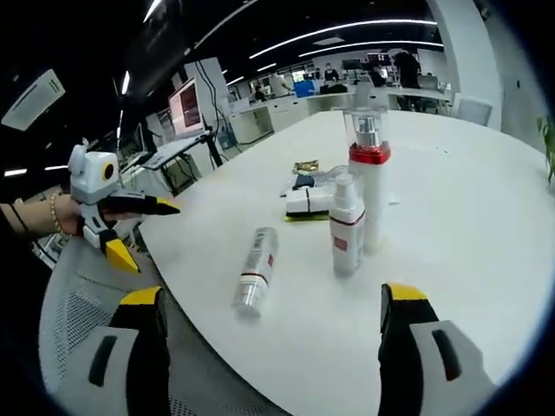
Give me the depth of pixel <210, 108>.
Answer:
~375 centimeters
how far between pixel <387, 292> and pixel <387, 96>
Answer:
~243 centimeters
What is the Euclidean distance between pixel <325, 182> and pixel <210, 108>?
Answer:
~439 centimeters
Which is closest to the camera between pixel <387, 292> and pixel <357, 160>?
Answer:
Pixel <387, 292>
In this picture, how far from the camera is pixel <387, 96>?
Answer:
~166 centimeters
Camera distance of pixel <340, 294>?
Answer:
~18 centimeters
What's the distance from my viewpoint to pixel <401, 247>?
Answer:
~20 centimeters
